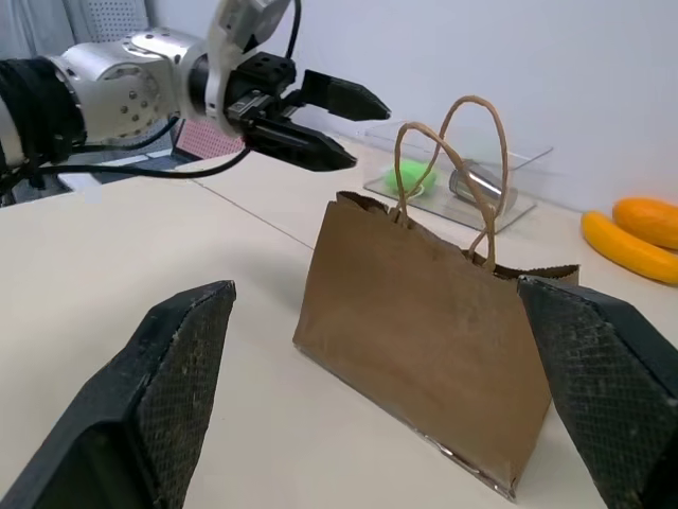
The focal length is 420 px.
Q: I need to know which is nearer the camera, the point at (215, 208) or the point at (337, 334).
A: The point at (337, 334)
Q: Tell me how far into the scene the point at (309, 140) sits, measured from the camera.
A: Approximately 10.7 inches
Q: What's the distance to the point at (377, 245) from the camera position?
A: Approximately 11.8 inches
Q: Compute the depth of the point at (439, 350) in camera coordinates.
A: Approximately 11.2 inches
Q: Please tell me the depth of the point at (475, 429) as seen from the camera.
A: Approximately 10.8 inches
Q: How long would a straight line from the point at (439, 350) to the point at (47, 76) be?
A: Approximately 11.8 inches
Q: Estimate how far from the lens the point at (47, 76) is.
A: Approximately 9.8 inches
